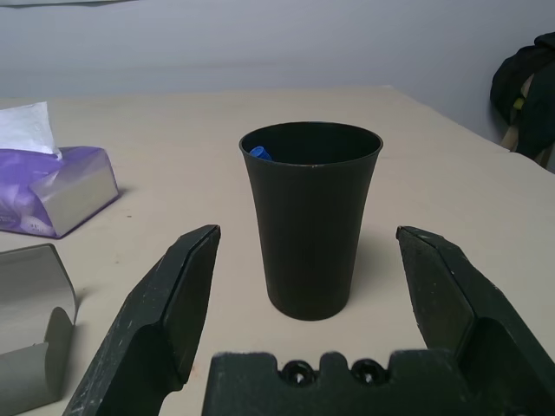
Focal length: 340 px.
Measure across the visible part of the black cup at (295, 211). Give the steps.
Physical size ≈ 13.0 cm
Edges: (274, 306), (315, 123)
Size in the image = sqrt((315 - 274)^2 + (306 - 123)^2) = 188 px
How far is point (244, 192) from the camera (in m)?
0.406
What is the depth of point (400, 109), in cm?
76.2
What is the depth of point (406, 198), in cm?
38.0
